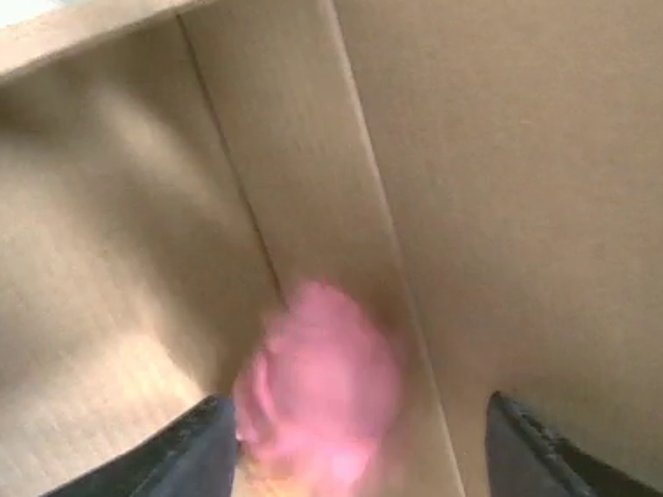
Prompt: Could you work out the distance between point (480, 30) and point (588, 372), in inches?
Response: Roughly 2.3 inches.

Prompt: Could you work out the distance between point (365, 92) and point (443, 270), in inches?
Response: Roughly 1.4 inches.

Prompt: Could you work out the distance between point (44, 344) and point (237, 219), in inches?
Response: Roughly 2.3 inches.

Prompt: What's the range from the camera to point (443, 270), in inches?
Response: Roughly 5.4 inches.

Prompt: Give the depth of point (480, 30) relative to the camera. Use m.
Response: Roughly 0.106 meters.

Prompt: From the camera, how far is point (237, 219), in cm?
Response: Roughly 18.7 centimeters.

